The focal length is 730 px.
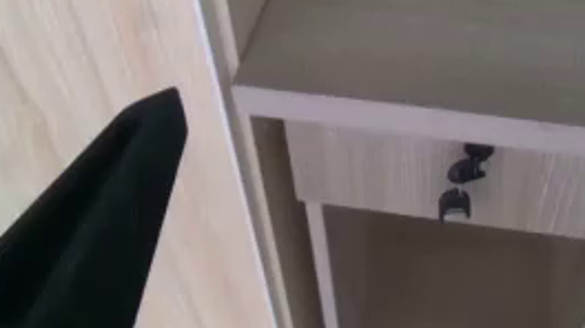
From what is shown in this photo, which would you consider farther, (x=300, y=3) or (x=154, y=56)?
(x=300, y=3)

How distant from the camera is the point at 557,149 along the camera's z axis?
18.66 inches

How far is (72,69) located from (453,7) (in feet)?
0.924

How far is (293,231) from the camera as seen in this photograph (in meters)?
0.718

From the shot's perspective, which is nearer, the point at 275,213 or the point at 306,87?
the point at 306,87

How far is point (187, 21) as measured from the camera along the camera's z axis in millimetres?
476

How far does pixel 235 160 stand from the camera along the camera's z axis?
578 millimetres

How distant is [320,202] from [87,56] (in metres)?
0.217

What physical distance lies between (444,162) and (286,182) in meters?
0.175

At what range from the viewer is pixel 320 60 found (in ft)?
1.709

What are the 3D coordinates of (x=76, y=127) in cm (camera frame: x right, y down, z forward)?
(-16.4, -2.9, 59.3)

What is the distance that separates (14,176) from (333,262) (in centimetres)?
30.0

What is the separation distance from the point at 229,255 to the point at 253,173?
125mm

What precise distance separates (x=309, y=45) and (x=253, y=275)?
0.877 ft

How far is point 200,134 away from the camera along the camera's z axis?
0.560 meters

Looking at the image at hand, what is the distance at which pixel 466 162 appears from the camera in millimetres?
514

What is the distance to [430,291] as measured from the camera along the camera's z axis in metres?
1.029

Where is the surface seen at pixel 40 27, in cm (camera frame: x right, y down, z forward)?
(-16.6, -9.2, 51.5)

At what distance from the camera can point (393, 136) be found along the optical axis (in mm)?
519

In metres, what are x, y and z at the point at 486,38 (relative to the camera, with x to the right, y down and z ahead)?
(0.143, -0.092, 0.521)

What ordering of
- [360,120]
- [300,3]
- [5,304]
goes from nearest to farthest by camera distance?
[5,304], [360,120], [300,3]

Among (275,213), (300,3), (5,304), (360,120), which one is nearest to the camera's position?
(5,304)
